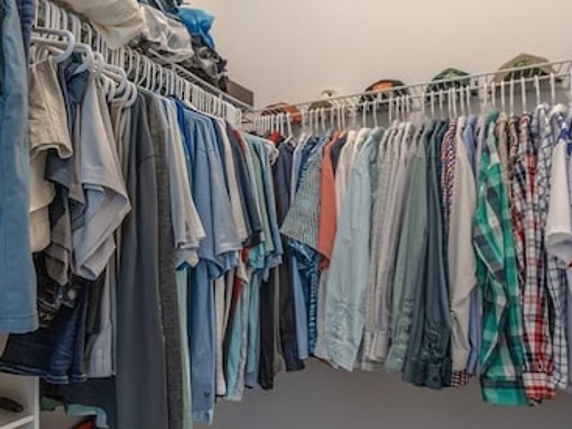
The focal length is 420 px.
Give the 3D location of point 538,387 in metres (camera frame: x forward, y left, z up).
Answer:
(1.22, -0.63, -0.45)

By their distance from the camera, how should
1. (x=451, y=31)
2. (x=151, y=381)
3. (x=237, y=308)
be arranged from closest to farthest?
(x=151, y=381)
(x=237, y=308)
(x=451, y=31)

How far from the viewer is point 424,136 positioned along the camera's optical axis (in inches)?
55.7

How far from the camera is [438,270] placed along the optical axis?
1.28 meters

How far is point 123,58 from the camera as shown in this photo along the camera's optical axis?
1.21 metres

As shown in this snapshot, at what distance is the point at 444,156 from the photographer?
1378mm

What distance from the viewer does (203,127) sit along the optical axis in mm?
1131

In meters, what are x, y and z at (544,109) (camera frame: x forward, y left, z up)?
(1.36, -0.70, 0.29)

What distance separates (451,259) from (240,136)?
0.70m

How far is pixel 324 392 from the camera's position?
2.00 m

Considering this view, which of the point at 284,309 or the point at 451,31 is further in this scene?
the point at 451,31

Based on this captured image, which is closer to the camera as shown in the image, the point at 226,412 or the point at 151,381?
the point at 151,381

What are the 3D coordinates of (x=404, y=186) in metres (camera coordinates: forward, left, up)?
(1.39, -0.34, 0.08)

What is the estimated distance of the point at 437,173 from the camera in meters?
1.37

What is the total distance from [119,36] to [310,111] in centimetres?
99

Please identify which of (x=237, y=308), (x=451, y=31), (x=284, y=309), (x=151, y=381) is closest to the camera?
(x=151, y=381)

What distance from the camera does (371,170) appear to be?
1.45 metres

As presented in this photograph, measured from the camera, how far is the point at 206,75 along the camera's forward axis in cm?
159

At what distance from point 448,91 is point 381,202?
526 millimetres

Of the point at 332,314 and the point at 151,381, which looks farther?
the point at 332,314

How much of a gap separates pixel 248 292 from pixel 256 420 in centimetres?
117

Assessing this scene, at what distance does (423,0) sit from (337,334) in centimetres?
146

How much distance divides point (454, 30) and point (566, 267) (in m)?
1.09
